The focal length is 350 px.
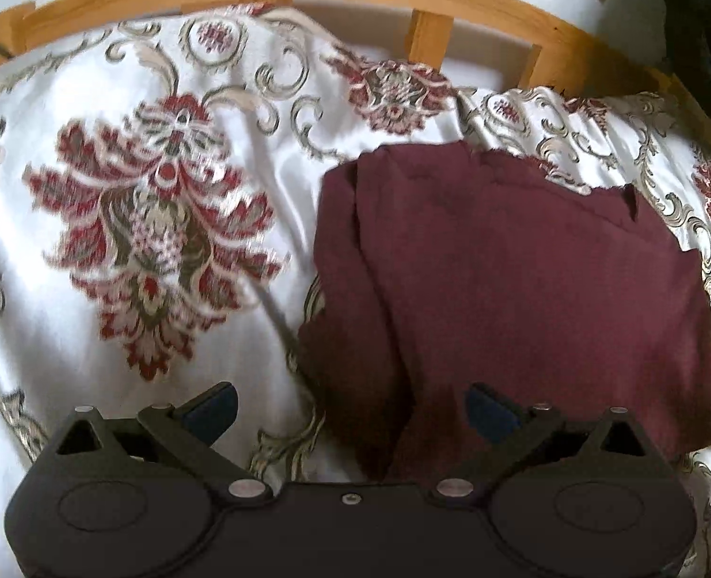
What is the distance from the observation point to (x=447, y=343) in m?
0.20

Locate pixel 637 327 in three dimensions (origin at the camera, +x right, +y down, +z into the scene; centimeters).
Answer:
(25.3, 3.2, 24.3)

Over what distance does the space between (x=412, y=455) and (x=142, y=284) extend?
6.43 inches

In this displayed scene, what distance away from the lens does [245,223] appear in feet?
0.73

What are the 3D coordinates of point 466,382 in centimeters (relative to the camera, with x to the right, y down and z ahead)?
(6.2, 5.2, 18.9)

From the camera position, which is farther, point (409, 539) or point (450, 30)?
point (450, 30)

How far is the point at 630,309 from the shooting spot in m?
0.25

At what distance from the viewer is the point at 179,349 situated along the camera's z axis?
0.17m

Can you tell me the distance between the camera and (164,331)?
16.6 centimetres

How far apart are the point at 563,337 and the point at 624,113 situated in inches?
15.96

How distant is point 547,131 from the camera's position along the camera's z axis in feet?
1.17

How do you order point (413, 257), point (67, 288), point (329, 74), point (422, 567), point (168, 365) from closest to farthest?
point (422, 567) < point (67, 288) < point (168, 365) < point (413, 257) < point (329, 74)

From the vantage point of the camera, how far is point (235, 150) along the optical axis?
23.4 centimetres

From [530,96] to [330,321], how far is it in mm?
419

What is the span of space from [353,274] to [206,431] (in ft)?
0.43

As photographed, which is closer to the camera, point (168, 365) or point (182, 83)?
point (168, 365)

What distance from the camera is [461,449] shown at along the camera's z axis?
0.16 m

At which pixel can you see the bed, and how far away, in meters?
(87, 362), 0.127 meters
